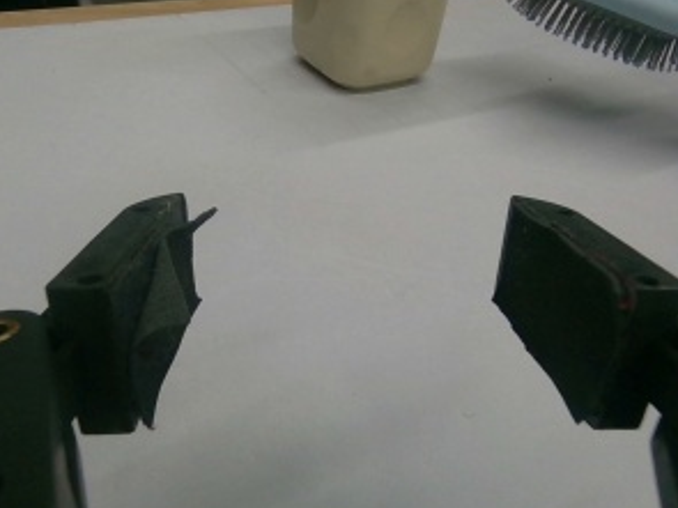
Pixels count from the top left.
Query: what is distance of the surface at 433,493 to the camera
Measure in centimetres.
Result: Maybe 14.2 centimetres.
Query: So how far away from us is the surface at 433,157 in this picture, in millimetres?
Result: Roughly 285 millimetres.
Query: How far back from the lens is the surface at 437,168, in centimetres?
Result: Maybe 27.6 centimetres.
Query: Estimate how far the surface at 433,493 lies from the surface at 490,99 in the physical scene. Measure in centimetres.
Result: Approximately 28.7 centimetres.
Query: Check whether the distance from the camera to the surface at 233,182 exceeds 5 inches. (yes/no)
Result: yes
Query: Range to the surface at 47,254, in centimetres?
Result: Close to 19.2 centimetres.
